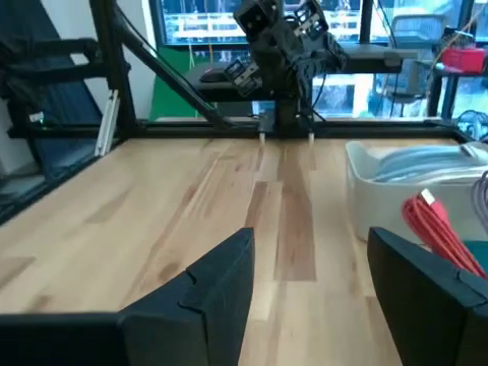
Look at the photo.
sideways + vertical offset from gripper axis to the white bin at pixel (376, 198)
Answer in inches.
Right by 3.4 in; down by 3.3 in.
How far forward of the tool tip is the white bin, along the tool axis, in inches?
9.0 in.
